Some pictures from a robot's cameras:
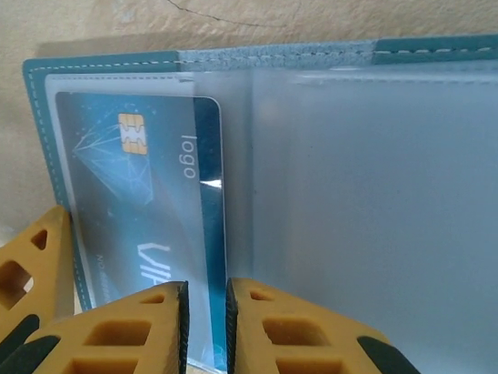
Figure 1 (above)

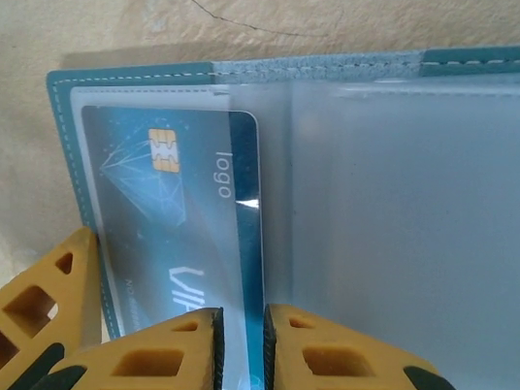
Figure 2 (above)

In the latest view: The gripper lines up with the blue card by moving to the left.
